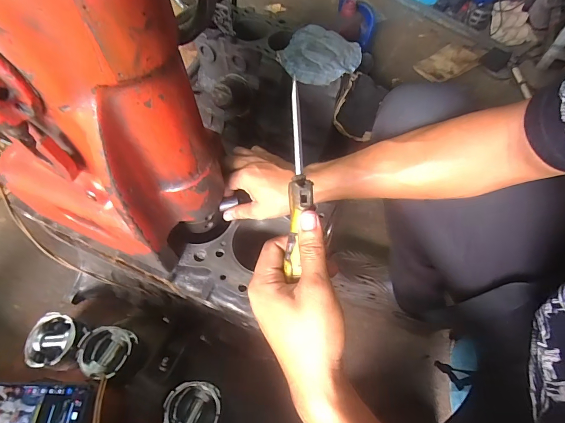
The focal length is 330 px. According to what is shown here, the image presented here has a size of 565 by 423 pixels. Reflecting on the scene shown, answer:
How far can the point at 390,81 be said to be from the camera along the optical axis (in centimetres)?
107.2

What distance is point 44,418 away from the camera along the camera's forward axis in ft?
1.473

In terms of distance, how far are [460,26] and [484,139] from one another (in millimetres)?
1134

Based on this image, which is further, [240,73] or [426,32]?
[426,32]

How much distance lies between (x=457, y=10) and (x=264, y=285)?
1.421 metres

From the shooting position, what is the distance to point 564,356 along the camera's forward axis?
10.93 inches

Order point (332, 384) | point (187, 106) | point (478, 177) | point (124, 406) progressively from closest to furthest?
point (332, 384), point (187, 106), point (478, 177), point (124, 406)

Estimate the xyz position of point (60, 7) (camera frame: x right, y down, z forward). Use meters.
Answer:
(-0.126, -0.116, 0.190)

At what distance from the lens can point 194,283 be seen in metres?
0.480

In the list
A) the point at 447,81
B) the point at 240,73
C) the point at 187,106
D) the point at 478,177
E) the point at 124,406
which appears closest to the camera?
the point at 187,106

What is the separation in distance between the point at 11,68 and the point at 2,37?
2.3 cm

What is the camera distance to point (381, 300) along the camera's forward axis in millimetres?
653

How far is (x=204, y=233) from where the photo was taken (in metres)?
0.473

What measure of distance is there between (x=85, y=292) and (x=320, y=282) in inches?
26.65

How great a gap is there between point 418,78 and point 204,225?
95.3cm

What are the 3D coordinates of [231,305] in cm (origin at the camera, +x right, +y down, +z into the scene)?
(-7.2, 13.3, 46.7)

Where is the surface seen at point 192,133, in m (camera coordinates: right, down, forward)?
(-0.087, -0.076, 0.322)

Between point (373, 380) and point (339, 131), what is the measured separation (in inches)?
21.42

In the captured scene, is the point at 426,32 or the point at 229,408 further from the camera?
the point at 426,32

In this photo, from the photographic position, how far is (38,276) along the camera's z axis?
2.515ft

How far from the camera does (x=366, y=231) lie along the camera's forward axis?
32.30 inches

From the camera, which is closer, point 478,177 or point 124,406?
point 478,177

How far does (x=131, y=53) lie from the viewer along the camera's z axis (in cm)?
22.2
